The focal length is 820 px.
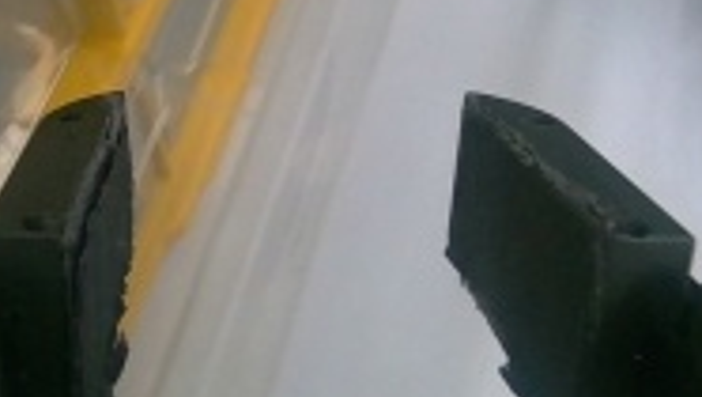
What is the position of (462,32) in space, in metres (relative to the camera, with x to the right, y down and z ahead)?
(0.046, -0.072, 0.357)

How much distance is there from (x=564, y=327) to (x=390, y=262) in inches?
9.25

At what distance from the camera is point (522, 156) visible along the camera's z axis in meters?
0.091

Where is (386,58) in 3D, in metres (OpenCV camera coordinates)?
(0.014, -0.059, 0.349)

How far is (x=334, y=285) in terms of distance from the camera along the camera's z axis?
313 mm

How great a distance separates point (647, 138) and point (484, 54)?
7.1 centimetres

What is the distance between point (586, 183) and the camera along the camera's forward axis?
85mm

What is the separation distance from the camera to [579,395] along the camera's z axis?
8.3 cm

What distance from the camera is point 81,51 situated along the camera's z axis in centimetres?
20.2

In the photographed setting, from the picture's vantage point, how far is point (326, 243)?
319 mm

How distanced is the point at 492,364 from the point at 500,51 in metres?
0.130

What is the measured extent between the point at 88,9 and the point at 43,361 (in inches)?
5.45

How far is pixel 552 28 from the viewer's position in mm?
361

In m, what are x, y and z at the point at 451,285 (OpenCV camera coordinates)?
(0.035, 0.031, 0.318)

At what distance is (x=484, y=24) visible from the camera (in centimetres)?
35.9

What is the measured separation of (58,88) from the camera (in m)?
0.198

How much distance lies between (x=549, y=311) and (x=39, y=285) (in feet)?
0.162
